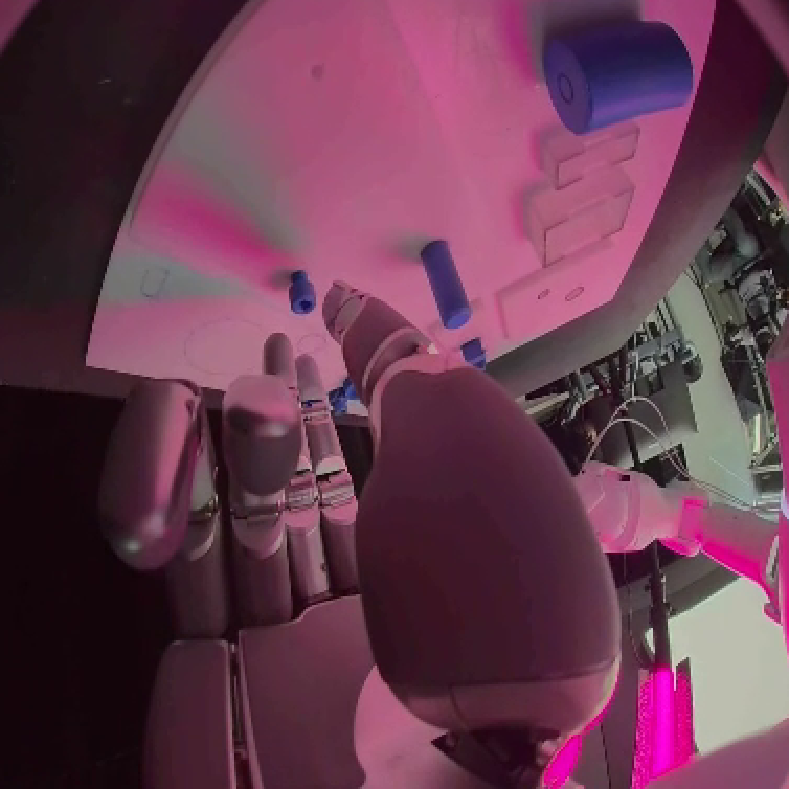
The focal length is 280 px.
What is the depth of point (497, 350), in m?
0.327
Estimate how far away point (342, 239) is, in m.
0.132
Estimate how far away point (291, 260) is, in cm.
13.3
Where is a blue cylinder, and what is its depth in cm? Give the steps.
Location: (436, 256)
Edge pixels: (432, 244), (459, 325)
Apparent span = sqrt((459 - 432)**2 + (325 - 244)**2) = 85 px
Actual span ~ 4.1 cm
Distance = focal length * actual span / apparent span = 280 * 4.1 / 85 = 13.5 cm
